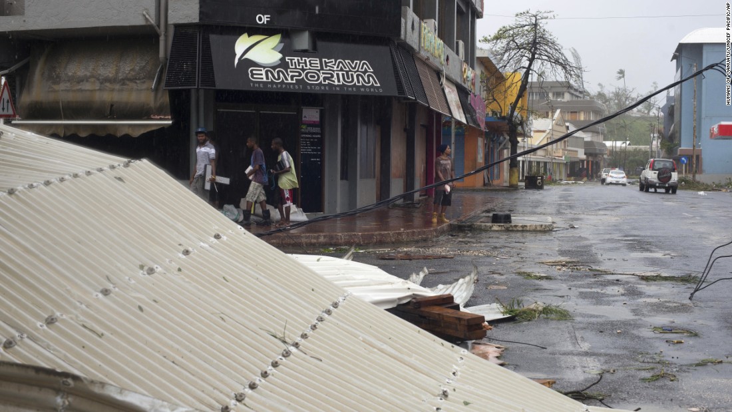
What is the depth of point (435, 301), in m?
5.613
